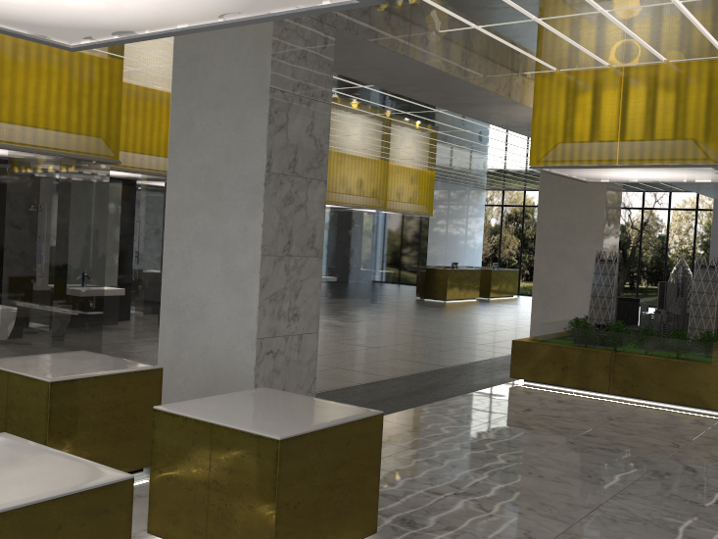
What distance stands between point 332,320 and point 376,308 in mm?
6540

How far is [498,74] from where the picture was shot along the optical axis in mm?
15684

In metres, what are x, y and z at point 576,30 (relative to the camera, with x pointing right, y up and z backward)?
(3.17, 3.56, -13.26)

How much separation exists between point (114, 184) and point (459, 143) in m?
12.0

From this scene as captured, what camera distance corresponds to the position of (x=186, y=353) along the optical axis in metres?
10.6

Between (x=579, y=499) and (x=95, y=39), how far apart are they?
6.81 m

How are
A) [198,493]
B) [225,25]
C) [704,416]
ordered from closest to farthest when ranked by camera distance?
[225,25], [198,493], [704,416]

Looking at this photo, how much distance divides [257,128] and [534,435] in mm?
5945

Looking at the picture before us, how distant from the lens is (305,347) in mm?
10914

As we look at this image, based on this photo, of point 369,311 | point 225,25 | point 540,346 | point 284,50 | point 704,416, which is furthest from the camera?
point 369,311

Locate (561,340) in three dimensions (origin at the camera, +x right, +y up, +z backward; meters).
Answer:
(3.75, -1.35, -17.01)

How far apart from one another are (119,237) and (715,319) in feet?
44.3

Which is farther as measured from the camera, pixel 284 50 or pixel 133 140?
pixel 133 140

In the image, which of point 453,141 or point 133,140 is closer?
point 133,140

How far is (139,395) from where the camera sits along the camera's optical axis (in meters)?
8.41

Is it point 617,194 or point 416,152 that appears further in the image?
point 416,152

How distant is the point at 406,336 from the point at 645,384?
881cm

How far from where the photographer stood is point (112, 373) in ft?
26.4

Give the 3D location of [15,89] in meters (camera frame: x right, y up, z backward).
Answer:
(-5.92, 3.14, -13.71)

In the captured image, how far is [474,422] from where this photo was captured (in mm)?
12983

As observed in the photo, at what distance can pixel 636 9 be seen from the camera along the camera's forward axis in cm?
1208

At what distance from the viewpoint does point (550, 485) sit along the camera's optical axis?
9916mm

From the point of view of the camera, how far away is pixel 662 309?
19258mm
